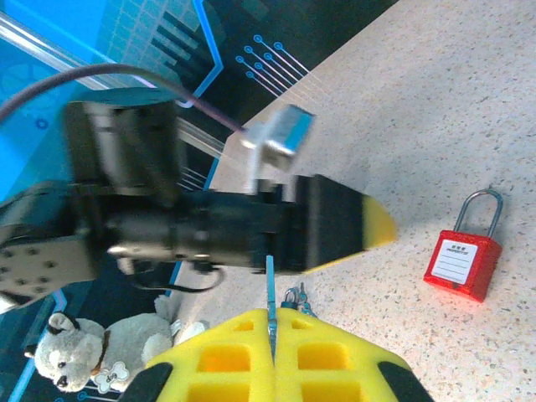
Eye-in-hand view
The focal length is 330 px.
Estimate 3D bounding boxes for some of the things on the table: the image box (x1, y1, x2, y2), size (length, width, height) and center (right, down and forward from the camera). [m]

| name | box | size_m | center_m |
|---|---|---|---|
| red padlock | [424, 189, 503, 302] | [0.077, 0.036, 0.021] | [0.155, 0.035, 0.247] |

